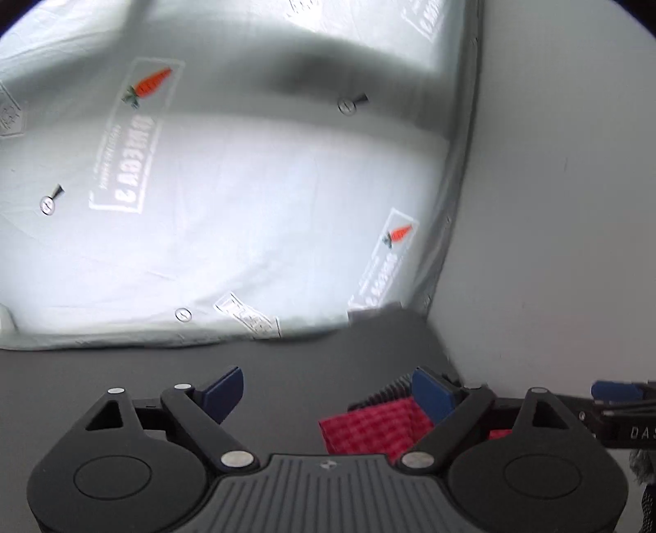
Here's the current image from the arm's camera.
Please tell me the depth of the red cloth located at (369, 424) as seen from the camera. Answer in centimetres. 31.9 cm or so.
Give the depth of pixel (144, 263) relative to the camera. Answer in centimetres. I'd estimate 42.0 cm.
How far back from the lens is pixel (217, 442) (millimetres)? 67 mm or so.
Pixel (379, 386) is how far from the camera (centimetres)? Roughly 49.8 cm from the viewpoint.
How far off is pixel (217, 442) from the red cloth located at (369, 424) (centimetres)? 28.3 cm
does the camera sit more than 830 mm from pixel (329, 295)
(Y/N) N.
